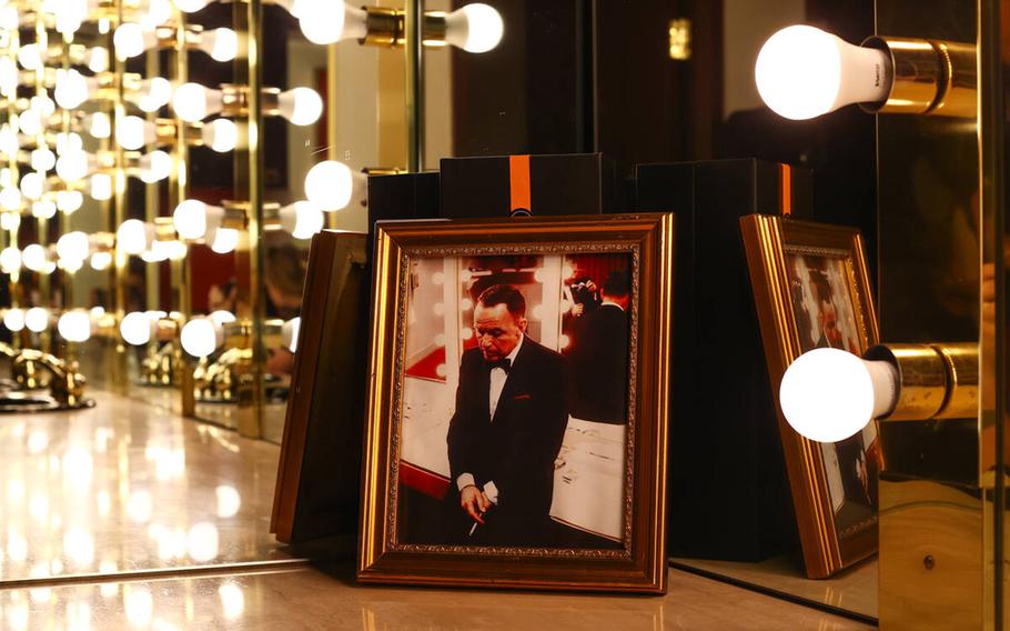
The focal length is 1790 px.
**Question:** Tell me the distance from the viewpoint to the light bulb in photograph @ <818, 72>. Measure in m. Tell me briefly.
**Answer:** 1.14 metres, roughly.

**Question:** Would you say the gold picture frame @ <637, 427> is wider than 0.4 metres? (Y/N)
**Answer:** N

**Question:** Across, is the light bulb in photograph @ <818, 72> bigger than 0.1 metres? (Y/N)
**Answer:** N

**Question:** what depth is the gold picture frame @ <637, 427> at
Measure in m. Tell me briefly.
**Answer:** Maybe 1.41 metres.

